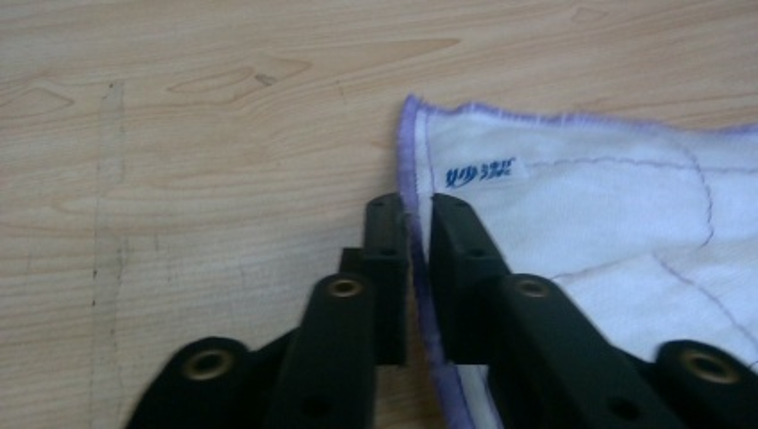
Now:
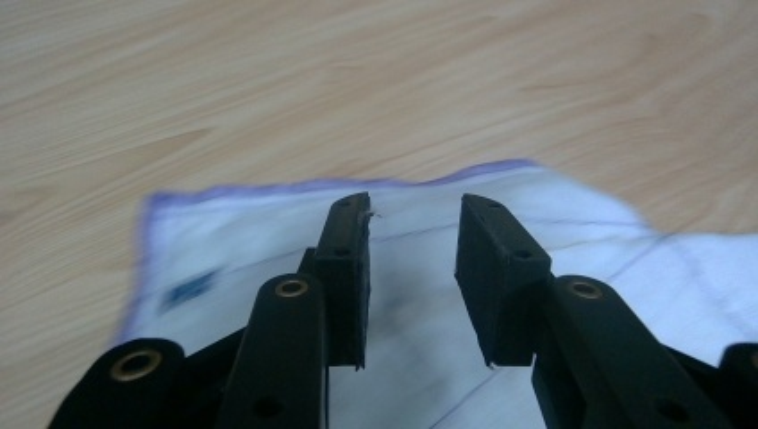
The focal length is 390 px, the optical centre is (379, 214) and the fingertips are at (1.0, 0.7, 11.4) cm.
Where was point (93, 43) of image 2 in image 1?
out of view
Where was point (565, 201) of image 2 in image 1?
out of view
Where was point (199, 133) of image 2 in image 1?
[447, 41]
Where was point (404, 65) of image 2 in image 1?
[654, 19]
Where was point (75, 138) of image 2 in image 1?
[328, 23]
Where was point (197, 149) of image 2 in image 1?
[447, 58]
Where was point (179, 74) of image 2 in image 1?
out of view
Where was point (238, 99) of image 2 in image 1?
[483, 18]
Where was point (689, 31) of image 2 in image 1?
out of view
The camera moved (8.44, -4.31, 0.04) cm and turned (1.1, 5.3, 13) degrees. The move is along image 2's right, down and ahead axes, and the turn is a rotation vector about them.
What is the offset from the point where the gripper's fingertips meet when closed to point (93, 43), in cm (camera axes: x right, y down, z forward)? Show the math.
Match in image 1: out of view, so can't triangulate
Depth by eye ≈ 22.2 cm
Right of the camera ≈ -16.5 cm
Down from the camera ≈ -9.9 cm
Offset = (right, down, depth) - fingertips = (-16.5, -9.9, 22.2) - (1.0, 0.7, 11.4) = (-17.5, -10.6, 10.8) cm
If I closed now, would that point be between the fingertips? no
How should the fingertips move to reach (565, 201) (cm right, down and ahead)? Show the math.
Match in image 1: out of view, so can't triangulate
Depth by eye ≈ 17.1 cm
Right of the camera = (x - centre x) * depth / focal length = (565 - 379) * 17.1 / 390 = 8.2 cm
Down from the camera = (y - centre y) * depth / focal length = (201 - 214) * 17.1 / 390 = -0.6 cm
Offset = (right, down, depth) - fingertips = (8.2, -0.6, 17.1) - (1.0, 0.7, 11.4) = (7.2, -1.3, 5.7) cm
If I closed now, would that point be between the fingertips? no
